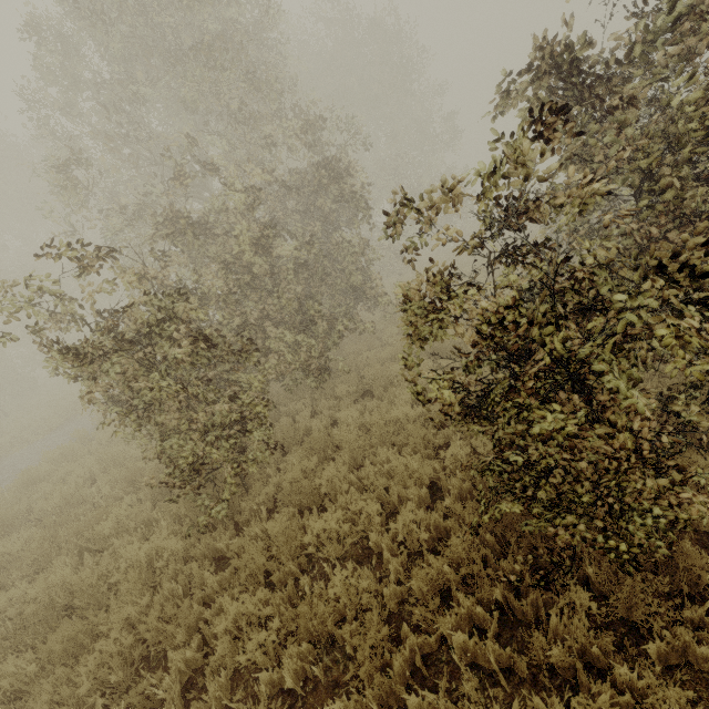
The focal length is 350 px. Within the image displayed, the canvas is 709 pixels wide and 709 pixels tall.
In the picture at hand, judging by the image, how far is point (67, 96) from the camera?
11.2m

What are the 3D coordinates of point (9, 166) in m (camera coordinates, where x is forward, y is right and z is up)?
(19.06, -18.56, 10.10)

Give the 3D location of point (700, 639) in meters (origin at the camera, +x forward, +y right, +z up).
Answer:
(2.85, 2.78, -2.29)

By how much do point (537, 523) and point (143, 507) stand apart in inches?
267

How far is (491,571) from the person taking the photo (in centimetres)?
347

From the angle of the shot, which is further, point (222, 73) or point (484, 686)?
point (222, 73)

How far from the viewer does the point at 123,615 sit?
4250mm

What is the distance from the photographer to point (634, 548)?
2322 mm

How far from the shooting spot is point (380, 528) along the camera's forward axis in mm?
4719

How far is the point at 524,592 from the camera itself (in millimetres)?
3518

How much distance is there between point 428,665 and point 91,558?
538 cm

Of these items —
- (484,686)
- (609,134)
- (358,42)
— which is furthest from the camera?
(358,42)

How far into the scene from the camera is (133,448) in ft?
29.8

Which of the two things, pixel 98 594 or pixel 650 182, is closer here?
pixel 650 182

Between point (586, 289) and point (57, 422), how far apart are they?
17.5 meters

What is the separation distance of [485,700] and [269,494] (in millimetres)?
3881

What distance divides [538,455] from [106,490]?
8.41 meters

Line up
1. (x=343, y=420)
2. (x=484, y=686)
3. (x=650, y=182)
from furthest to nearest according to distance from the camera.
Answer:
(x=343, y=420), (x=650, y=182), (x=484, y=686)

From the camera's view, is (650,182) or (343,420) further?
(343,420)

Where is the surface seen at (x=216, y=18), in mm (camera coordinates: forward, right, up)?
(8898, -3462, 8440)

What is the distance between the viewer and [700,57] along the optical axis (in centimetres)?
295

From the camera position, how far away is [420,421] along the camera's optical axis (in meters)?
6.30

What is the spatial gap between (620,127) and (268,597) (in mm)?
5897
